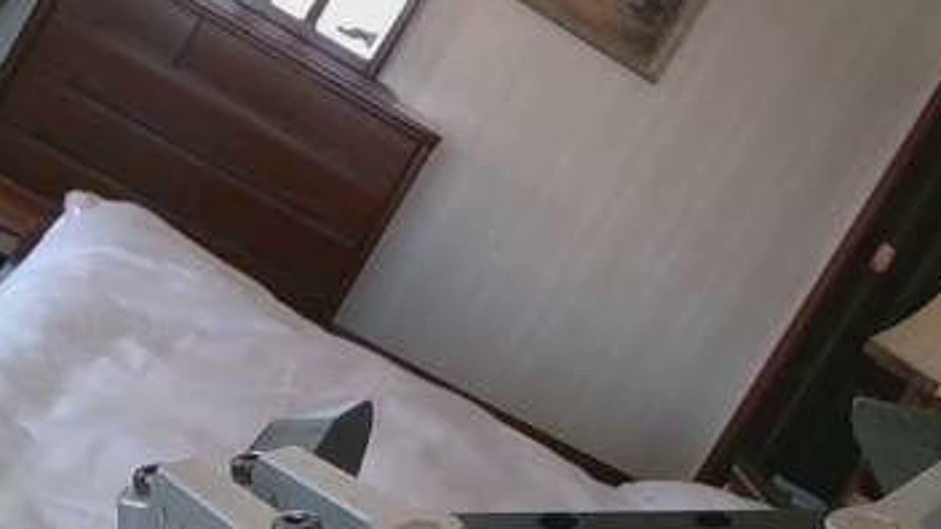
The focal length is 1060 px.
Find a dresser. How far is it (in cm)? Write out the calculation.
Position in the image: (193, 126)
Opposite edges: (19, 41), (385, 224)
Apparent span = √((385 − 19)² + (224 − 41)²) = 409 px
Physical span ≈ 110.7 cm
Distance = focal length × physical span ÷ apparent span = 1060 × 110.7 ÷ 409 = 286.9 cm
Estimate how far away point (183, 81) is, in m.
2.927
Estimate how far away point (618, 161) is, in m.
3.706
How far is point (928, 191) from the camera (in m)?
3.753
